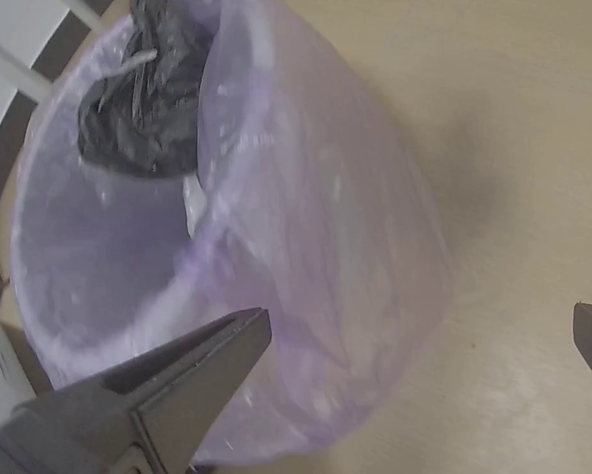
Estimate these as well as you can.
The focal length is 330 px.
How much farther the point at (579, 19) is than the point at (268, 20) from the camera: 4.9 in.
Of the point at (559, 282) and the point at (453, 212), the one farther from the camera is the point at (453, 212).
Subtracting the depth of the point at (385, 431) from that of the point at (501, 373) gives -1.7 in.
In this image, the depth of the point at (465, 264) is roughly 11.5 in.
